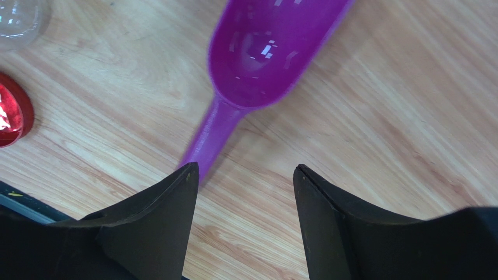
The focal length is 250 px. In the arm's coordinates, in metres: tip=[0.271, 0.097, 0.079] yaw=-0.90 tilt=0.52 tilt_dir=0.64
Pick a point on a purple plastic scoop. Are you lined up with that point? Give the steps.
Purple plastic scoop: pixel (272, 32)
Spot straight below the gripper: (244, 131)
Gap right in the picture ≈ 0.019 m
Gap up in the picture ≈ 0.076 m
Picture right, in the arm's axes = (cos(yaw), sin(yaw)) = (cos(-0.90), sin(-0.90)) = (0.622, -0.783)
Picture up, in the arm's axes = (-sin(yaw), cos(yaw)) = (0.783, 0.622)
Move = gap right × picture right + gap up × picture up = 0.019 × (0.622, -0.783) + 0.076 × (0.783, 0.622) = (0.071, 0.032) m
New position = tip + move = (0.271, 0.097) + (0.071, 0.032) = (0.342, 0.129) m
Distance to move = √(0.071² + 0.032²) = 0.078 m
Lined up (within 0.02 m)? 0.078 ≥ 0.02, so no
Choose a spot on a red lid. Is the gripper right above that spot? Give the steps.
Red lid: pixel (16, 107)
Spot straight below the gripper: (244, 131)
Gap right in the picture ≈ -0.182 m
Gap up in the picture ≈ 0.023 m
Picture right, in the arm's axes = (cos(yaw), sin(yaw)) = (cos(-0.90), sin(-0.90)) = (0.622, -0.783)
Picture up, in the arm's axes = (-sin(yaw), cos(yaw)) = (0.783, 0.622)
Move = gap right × picture right + gap up × picture up = -0.182 × (0.622, -0.783) + 0.023 × (0.783, 0.622) = (-0.095, 0.157) m
New position = tip + move = (0.271, 0.097) + (-0.095, 0.157) = (0.176, 0.254) m
Distance to move = √((-0.095)² + 0.157²) = 0.184 m
Lined up (within 0.02 m)? 0.184 ≥ 0.02, so no
